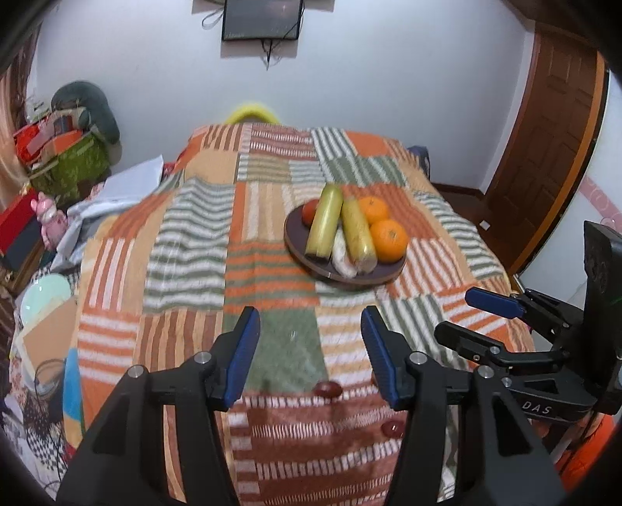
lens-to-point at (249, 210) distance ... 397 millimetres
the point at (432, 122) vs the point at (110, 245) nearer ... the point at (110, 245)
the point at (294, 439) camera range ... 162 millimetres
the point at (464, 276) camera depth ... 362 millimetres
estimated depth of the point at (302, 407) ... 190 millimetres
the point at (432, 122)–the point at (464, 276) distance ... 1528 millimetres
